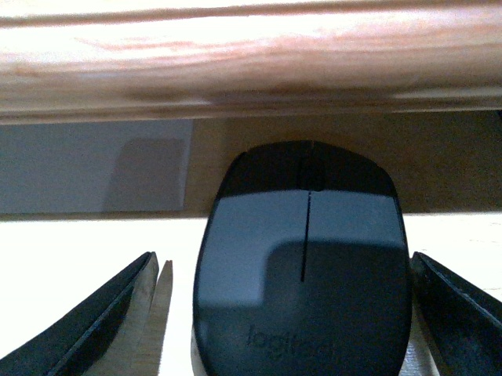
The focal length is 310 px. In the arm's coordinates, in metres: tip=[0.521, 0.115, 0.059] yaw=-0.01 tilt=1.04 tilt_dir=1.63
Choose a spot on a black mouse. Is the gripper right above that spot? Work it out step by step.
Black mouse: at (302, 259)
Spot straight below the gripper: (275, 261)
Error right in the picture ≈ 0.008 m
Error up in the picture ≈ -0.004 m
Picture right, in the arm's axes = (cos(yaw), sin(yaw)) = (cos(-0.01), sin(-0.01)) = (1.000, -0.010)
Picture up, in the arm's axes = (-sin(yaw), cos(yaw)) = (0.010, 1.000)
Move = error right × picture right + error up × picture up = 0.008 × (1.000, -0.010) + (-0.004) × (0.010, 1.000) = (0.008, -0.004) m
New position = tip + move = (0.521, 0.115) + (0.008, -0.004) = (0.529, 0.111) m
Length of the move = √(0.008² + (-0.004)²) = 0.009 m
Lined up (within 0.02 m)? 0.009 < 0.02, so yes
